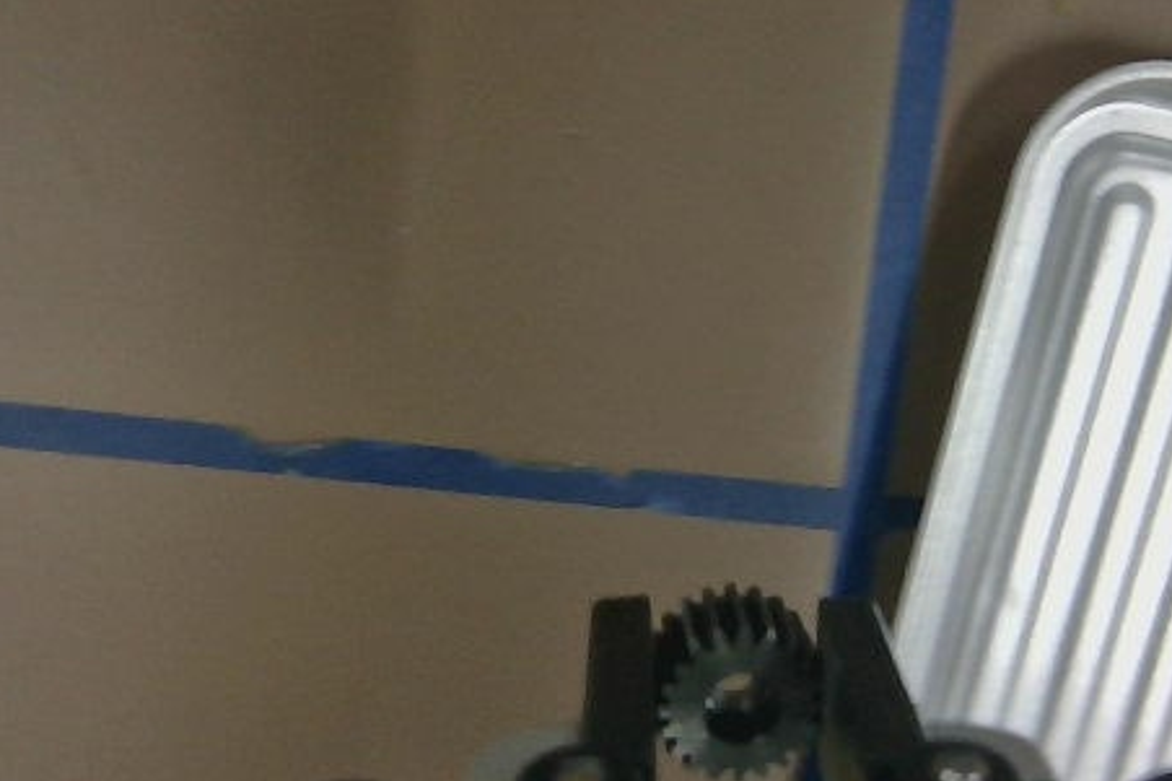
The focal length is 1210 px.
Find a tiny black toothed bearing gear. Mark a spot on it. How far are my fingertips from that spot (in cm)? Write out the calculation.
Where the fingertips would meet: pixel (734, 678), depth ~ 16.0 cm
Tiny black toothed bearing gear: pixel (735, 657), depth ~ 14.6 cm
Forward = object depth - fingertip depth = 14.6 - 16.0 = -1.4 cm
Right of the fingertips ~ -0.1 cm
Down from the fingertips ~ -0.8 cm
Total distance = sqrt(forward**2 + right**2 + down**2) = sqrt((-1.4)**2 + (-0.1)**2 + (-0.8)**2) = 1.6 cm
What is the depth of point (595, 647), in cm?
14.5
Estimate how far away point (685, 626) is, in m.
0.149
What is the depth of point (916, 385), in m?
0.261
